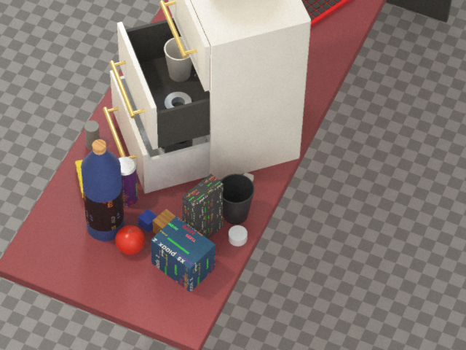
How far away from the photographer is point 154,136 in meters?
3.726

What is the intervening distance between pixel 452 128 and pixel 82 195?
1.635 metres

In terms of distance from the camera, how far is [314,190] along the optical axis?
4.980 meters

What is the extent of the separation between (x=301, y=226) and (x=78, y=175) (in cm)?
116.4

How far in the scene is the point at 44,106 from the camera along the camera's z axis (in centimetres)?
515.0

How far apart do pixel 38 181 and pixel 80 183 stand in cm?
112.2

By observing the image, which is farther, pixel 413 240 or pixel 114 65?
pixel 413 240

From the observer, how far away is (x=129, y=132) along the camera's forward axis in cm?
387.4

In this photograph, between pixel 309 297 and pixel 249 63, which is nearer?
pixel 249 63

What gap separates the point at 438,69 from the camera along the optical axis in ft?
17.277

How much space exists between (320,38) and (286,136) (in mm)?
416

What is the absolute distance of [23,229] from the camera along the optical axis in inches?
151.02

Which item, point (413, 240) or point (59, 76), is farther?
point (59, 76)

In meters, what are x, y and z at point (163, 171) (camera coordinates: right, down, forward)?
(-0.162, -0.008, 3.848)

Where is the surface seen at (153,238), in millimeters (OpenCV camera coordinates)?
(-179, 141, 3708)

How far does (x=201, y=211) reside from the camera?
145.99 inches

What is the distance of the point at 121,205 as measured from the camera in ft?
12.334
